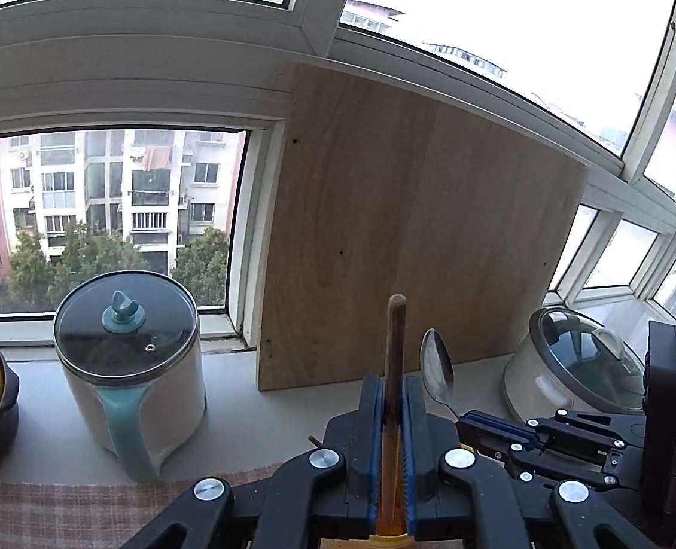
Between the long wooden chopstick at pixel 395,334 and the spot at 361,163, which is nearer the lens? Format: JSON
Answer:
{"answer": "long wooden chopstick at pixel 395,334"}
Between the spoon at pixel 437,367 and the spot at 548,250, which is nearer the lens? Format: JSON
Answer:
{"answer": "spoon at pixel 437,367"}
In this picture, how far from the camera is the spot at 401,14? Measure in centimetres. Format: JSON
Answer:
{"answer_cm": 41.2}
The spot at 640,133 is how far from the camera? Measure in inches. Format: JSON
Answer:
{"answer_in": 26.7}
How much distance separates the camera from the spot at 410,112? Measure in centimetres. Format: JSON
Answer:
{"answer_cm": 39.4}
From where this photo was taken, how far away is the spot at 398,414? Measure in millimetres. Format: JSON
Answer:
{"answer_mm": 107}
